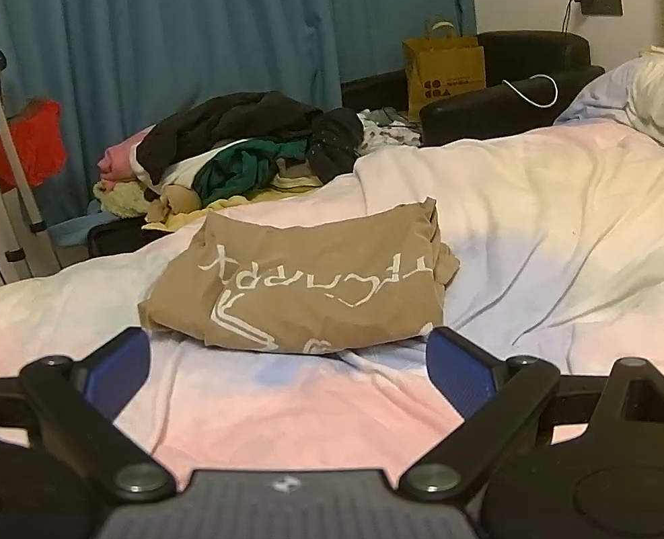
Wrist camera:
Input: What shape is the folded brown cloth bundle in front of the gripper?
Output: It is roughly rectangular and puffy, like a small pillow.
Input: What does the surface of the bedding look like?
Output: It has soft, blended patches of pastel colours.
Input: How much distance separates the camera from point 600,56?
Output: 1.34m
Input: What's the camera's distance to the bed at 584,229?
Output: 0.52m
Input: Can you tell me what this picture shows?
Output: A gripper's open jaws face a folded brown cloth bundle with white lettering on a bed, with a pile of clothes, a paper bag and a blue curtain behind.
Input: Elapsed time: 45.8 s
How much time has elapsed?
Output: 45.8 seconds
